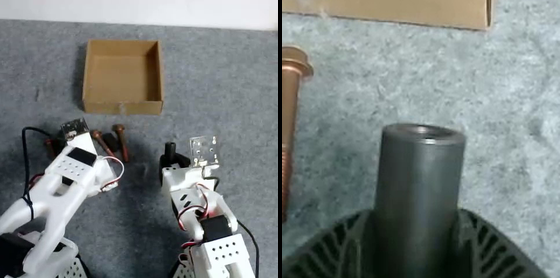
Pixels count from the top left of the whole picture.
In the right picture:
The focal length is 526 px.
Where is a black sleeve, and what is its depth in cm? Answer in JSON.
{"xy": [417, 195], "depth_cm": 11.7}
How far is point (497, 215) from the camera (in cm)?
19.3
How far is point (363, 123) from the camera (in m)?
0.219
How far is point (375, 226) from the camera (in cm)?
12.3
